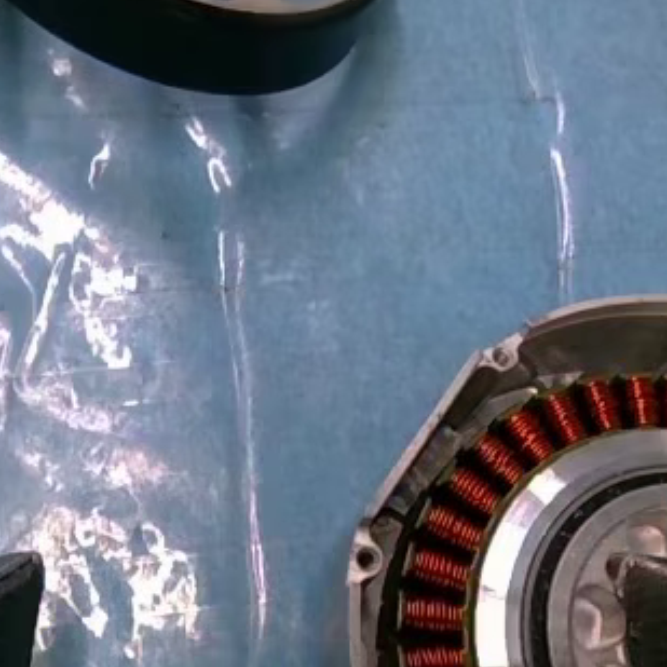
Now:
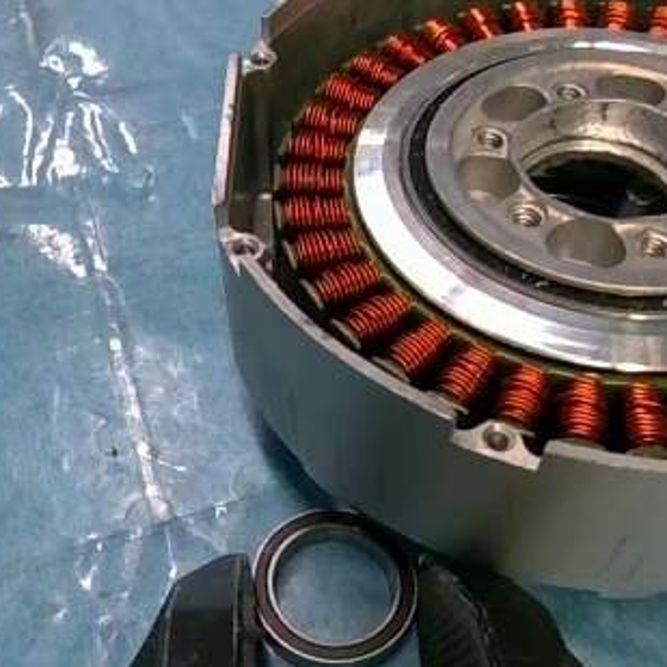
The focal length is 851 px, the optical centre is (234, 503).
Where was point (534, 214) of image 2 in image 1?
moved
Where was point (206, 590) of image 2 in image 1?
on the gripper
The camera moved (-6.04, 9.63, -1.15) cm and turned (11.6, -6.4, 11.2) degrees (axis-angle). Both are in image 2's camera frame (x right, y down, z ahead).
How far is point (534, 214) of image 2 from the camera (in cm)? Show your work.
In image 1: it moved, so can't triangulate
Estimated depth ≈ 9.6 cm
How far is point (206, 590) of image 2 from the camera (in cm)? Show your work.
In image 1: it moves with the camera, so can't triangulate
Estimated depth ≈ 8.4 cm
